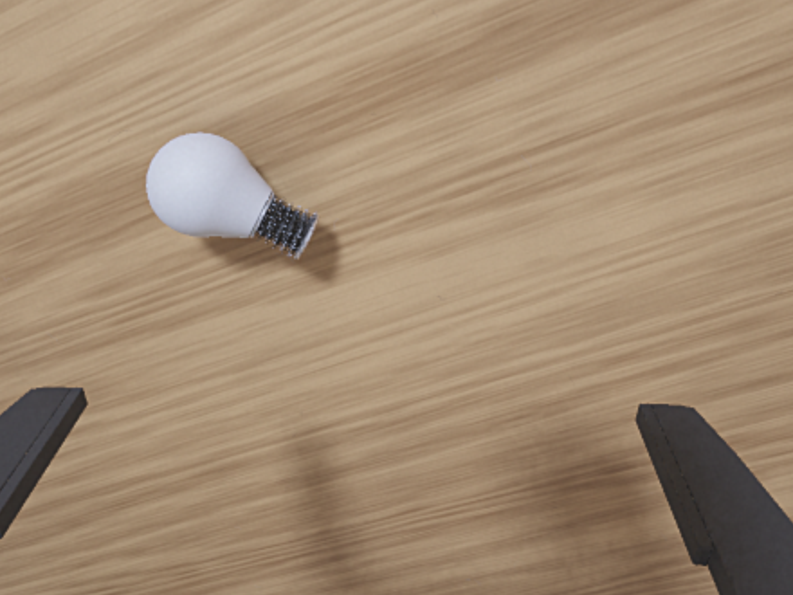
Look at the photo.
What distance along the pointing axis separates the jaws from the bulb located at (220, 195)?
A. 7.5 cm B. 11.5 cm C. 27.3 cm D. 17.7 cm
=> A
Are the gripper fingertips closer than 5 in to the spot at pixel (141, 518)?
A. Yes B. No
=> B
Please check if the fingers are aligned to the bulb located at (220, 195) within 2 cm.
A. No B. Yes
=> A
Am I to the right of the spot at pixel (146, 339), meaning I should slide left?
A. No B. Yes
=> B
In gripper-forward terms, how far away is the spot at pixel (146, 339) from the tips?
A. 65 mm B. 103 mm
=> B
